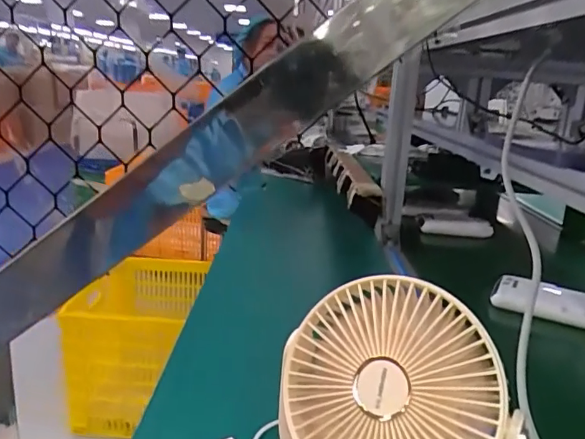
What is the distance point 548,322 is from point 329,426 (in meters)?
0.499

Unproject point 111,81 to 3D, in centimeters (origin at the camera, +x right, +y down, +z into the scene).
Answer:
(-7.1, -5.4, 19.4)

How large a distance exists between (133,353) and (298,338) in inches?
44.45

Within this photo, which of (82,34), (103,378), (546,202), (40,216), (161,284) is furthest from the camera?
(161,284)

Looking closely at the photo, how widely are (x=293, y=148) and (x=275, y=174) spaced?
0.102 meters

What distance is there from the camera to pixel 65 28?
0.189 m

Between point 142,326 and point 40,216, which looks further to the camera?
point 142,326

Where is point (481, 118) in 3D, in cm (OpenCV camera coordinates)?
(34.2, -18.1, 90.0)

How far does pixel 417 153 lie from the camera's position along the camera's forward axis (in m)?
1.201

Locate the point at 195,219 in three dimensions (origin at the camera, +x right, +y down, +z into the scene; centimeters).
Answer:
(-44.0, -0.1, 225.9)

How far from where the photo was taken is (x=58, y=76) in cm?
19.2

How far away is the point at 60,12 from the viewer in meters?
0.188

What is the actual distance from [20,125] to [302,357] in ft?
0.794

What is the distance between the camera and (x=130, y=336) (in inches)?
53.22

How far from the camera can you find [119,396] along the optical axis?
1390 mm

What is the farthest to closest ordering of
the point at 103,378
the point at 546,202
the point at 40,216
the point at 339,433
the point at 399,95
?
the point at 103,378, the point at 546,202, the point at 399,95, the point at 339,433, the point at 40,216

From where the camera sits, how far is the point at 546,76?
0.854m

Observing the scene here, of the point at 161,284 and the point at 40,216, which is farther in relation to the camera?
the point at 161,284

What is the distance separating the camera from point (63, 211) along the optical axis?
0.689 ft

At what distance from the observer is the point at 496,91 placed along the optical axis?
35.07 inches

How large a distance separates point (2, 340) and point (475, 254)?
1.020 meters

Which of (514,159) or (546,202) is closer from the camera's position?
(514,159)
